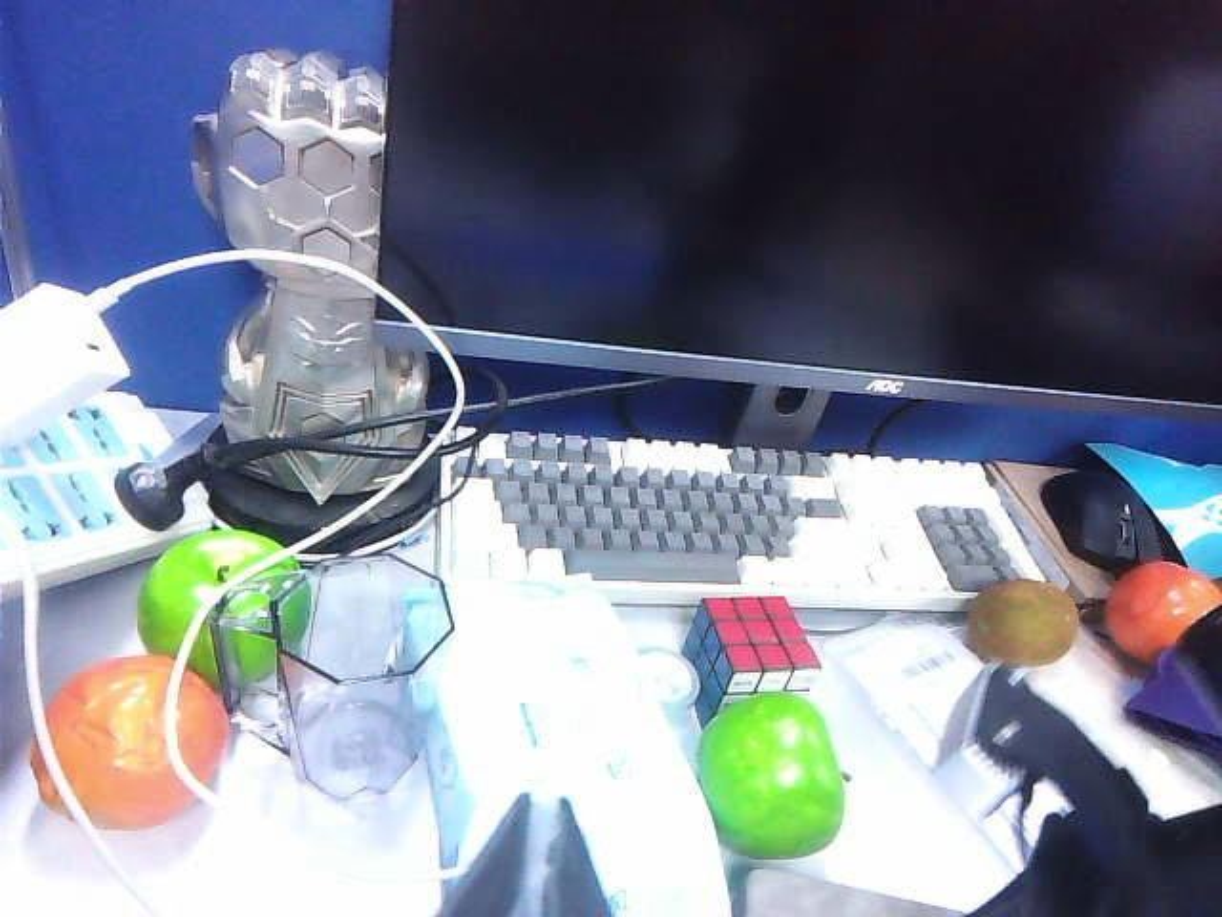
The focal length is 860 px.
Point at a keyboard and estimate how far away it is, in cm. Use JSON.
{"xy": [673, 524], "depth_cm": 60.0}
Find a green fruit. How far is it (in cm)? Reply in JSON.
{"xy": [770, 772], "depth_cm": 42.0}
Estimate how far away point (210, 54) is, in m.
0.490
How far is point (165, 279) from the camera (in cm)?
57.9
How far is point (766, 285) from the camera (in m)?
0.486
